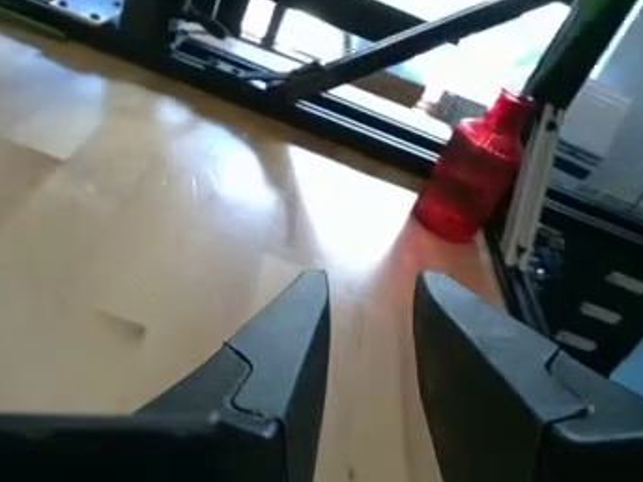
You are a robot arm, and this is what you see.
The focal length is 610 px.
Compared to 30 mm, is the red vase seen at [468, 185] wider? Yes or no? yes
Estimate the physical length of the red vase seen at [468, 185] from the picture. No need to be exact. 0.13 m
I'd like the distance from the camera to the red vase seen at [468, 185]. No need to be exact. 0.48 m
